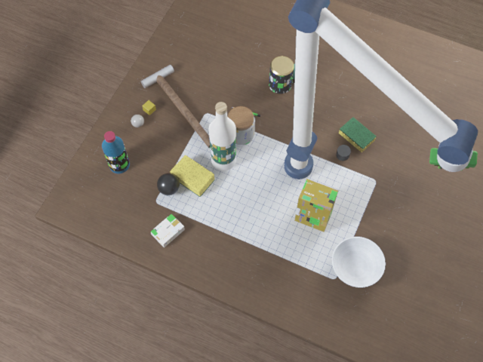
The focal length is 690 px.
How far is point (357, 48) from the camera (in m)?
1.44
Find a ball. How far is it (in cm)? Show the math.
Location: (167, 184)
Opposite edges: (160, 176), (176, 192)
Size in the image = sqrt((176 - 160)^2 + (192 - 176)^2) = 23 px
True size ≈ 6.4 cm
Distance from the camera = focal length * true size / size in the image = 690 * 6.4 / 23 = 192.0 cm
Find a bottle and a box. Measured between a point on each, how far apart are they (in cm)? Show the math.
Bottle: pixel (223, 139), depth ≈ 191.1 cm
Box: pixel (167, 230), depth ≈ 196.6 cm
Difference in the image plane ≈ 30.2 cm
Depth difference = 196.6 - 191.1 = 5.5 cm
Distance = sqrt(difference in the image plane^2 + depth difference^2) = sqrt(30.2^2 + 5.5^2) = 30.7 cm
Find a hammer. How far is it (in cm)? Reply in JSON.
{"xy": [176, 100], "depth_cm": 216.1}
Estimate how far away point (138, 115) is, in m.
2.12
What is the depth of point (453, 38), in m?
3.32
